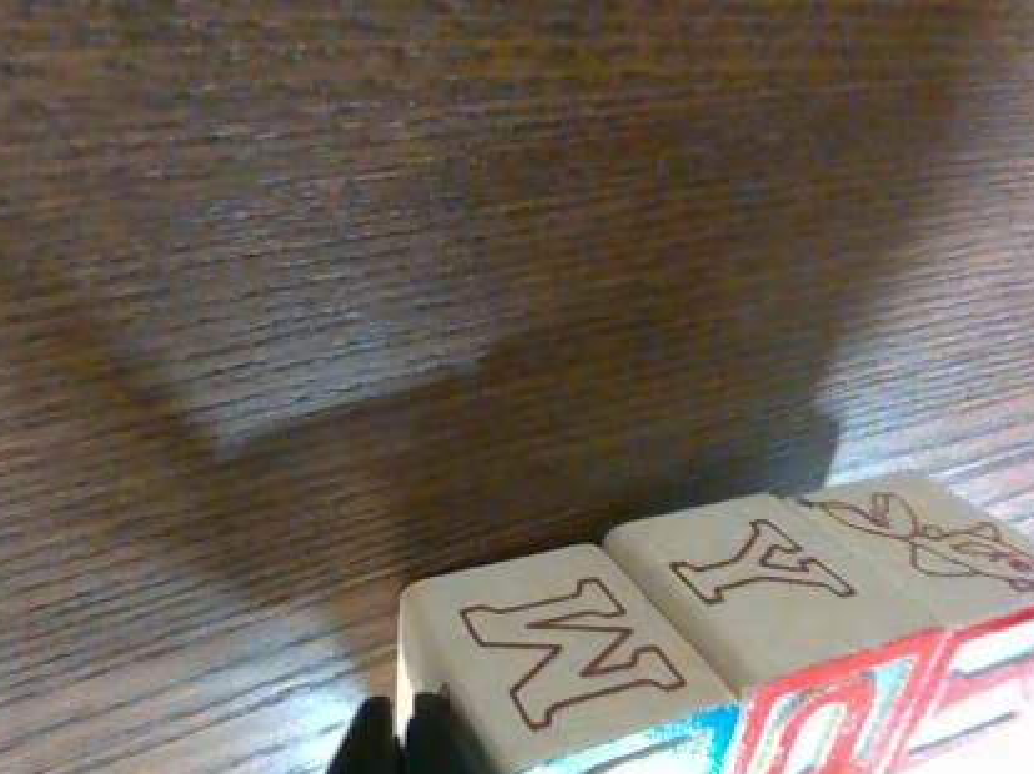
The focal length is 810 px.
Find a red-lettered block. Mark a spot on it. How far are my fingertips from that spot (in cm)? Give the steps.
Where the fingertips would meet: pixel (403, 738), depth ≈ 9.5 cm
Red-lettered block: pixel (1012, 600), depth ≈ 10.6 cm
Ahead = object depth - fingertip depth = 10.6 - 9.5 = 1.1 cm
Right of the fingertips ≈ 8.0 cm
Down from the fingertips ≈ -1.4 cm
Distance = √(ahead² + right² + down²) = √(1.1² + 8.0² + (-1.4)²) = 8.2 cm
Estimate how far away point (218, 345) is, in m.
0.08
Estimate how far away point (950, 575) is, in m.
0.11
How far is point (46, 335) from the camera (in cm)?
7.0
